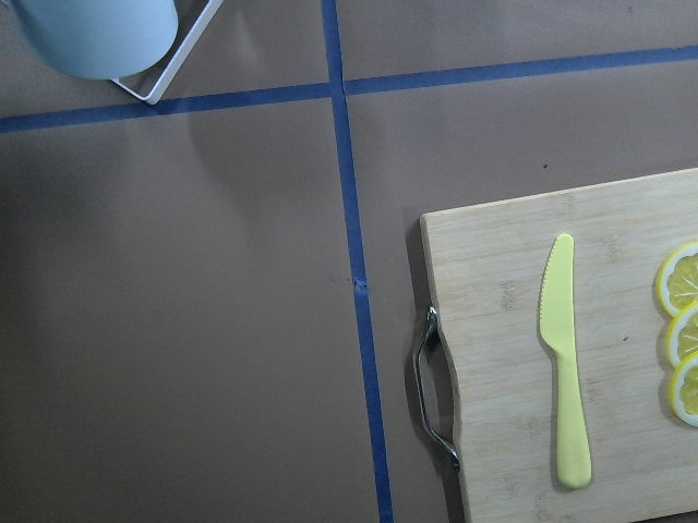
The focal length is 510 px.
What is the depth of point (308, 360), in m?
0.352
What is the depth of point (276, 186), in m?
0.344
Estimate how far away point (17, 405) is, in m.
0.343
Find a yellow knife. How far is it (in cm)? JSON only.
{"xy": [556, 315], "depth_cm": 34.3}
